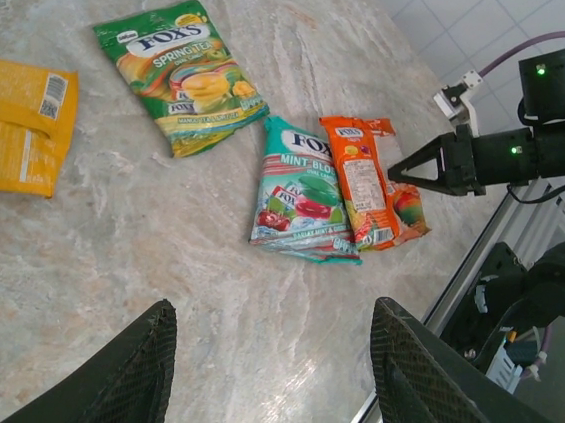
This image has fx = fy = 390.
Down or up in the picture: which way must the bag located at (x=173, y=58) go to end up at the orange chips packet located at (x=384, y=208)? Format: JSON
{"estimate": "down"}
What sideways direction in this view does the bag located at (x=173, y=58) need to be moved for it to be in line with the gripper? Format: JSON
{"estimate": "right"}
The bag located at (x=173, y=58) is where the orange chips packet has to end up. Which way does it move, left or right? Format: JSON
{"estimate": "left"}
